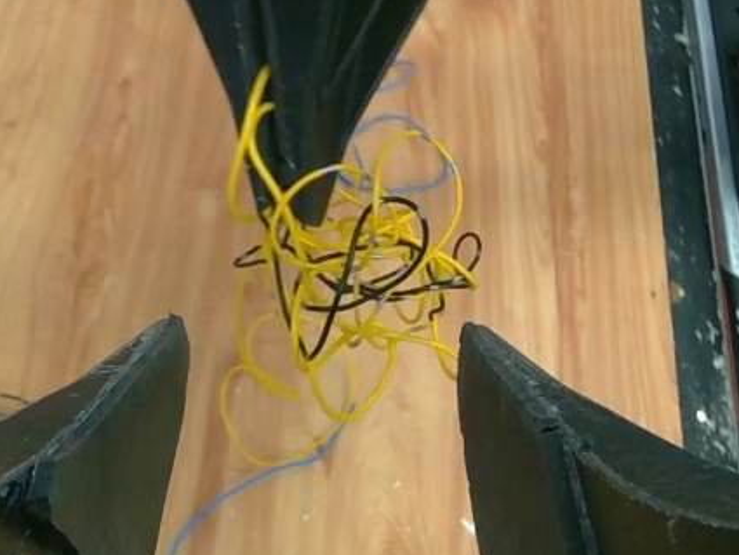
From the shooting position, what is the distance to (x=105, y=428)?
0.301 ft

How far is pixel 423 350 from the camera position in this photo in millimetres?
456

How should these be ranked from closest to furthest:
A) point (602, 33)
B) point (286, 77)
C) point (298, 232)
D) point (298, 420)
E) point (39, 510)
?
1. point (39, 510)
2. point (286, 77)
3. point (298, 232)
4. point (298, 420)
5. point (602, 33)

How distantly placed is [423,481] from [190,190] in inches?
9.26

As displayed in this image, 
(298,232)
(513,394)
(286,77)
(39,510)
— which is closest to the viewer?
(39,510)

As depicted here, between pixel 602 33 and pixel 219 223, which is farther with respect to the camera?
pixel 602 33

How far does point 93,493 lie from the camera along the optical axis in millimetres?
87

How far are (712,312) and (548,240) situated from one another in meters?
0.11

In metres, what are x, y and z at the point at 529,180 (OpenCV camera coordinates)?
(0.105, -0.064, 0.500)

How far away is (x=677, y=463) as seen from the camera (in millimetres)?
87

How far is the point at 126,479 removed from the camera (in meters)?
0.10

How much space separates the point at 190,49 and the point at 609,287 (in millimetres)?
331

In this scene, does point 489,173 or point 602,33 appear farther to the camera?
point 602,33

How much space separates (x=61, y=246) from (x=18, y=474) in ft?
1.42

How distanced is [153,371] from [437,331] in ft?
1.14

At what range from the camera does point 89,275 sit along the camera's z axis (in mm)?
466

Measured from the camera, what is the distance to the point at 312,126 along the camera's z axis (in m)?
0.19

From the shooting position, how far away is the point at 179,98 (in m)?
0.52

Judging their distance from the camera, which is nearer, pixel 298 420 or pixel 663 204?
pixel 298 420

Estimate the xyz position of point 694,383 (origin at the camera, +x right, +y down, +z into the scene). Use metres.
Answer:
(0.191, 0.062, 0.455)

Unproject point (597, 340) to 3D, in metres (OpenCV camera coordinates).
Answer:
(0.136, 0.037, 0.461)

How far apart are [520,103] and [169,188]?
0.809 ft

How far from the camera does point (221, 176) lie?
0.49m
